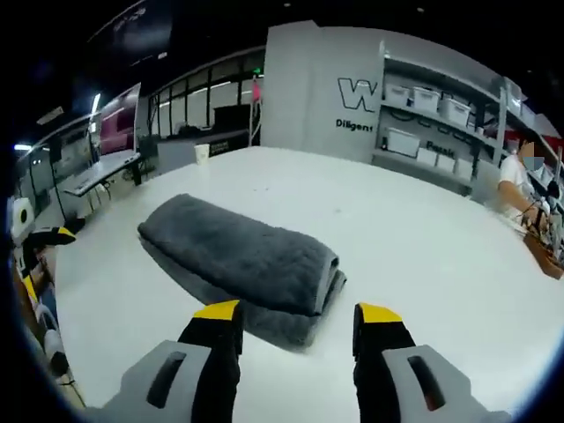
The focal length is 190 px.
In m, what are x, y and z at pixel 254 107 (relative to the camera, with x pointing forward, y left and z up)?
(2.327, 0.543, 1.622)

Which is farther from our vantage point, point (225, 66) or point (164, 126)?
point (164, 126)

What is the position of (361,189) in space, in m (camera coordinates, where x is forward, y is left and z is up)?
(0.569, -0.227, 0.098)

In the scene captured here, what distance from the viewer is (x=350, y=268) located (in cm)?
27.0

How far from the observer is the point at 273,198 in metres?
0.468

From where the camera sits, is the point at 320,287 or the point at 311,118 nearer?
the point at 320,287

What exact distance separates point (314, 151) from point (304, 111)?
0.611 m

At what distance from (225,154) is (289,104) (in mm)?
1907

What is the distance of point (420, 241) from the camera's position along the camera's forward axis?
0.332 meters

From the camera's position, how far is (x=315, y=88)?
2124 mm

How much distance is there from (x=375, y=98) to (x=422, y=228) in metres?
2.341

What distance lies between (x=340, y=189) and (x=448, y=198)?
54.9 centimetres

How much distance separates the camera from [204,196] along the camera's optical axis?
0.462 metres

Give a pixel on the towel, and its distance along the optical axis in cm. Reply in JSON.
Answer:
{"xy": [237, 254], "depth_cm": 23.3}

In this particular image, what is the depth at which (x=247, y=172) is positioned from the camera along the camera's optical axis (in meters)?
0.649

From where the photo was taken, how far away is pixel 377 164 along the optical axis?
2.236 metres

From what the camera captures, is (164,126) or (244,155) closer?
(244,155)

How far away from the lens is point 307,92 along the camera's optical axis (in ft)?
7.038

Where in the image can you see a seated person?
(520, 181)
